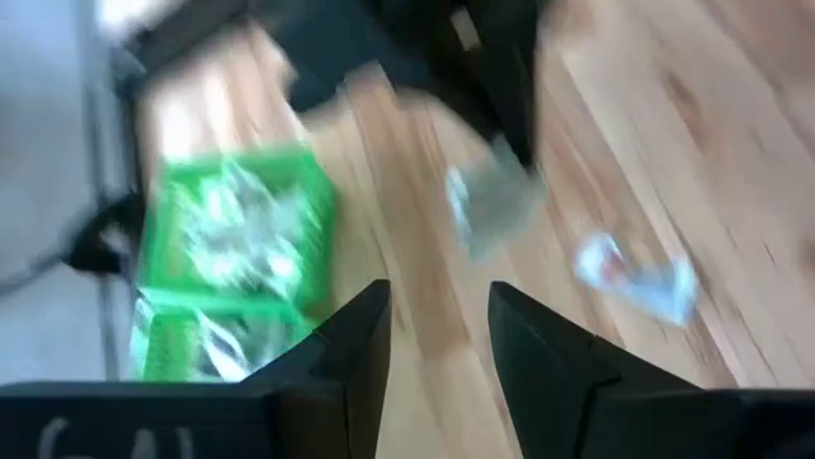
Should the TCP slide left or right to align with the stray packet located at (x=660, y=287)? Right
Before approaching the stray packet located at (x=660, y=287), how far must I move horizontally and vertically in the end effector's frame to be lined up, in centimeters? Right by 13.8 centimeters / down by 5.8 centimeters
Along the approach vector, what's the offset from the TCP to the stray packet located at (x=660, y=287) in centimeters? Around 12.2 centimeters
